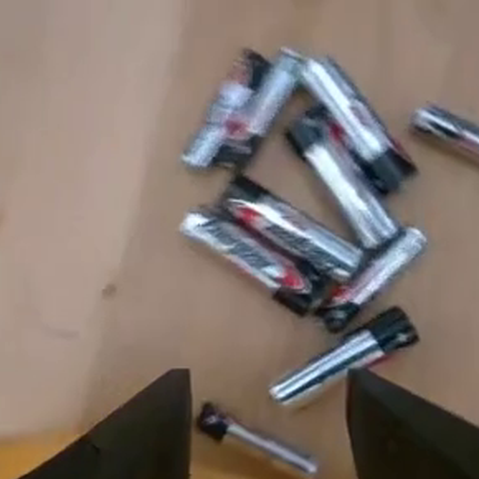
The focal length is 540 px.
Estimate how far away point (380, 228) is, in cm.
16.9
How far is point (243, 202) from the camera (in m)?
0.174
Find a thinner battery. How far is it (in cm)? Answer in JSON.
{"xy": [286, 276], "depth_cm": 17.2}
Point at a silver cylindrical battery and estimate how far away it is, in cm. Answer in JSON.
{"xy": [385, 334], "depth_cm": 16.9}
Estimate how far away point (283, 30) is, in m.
0.184
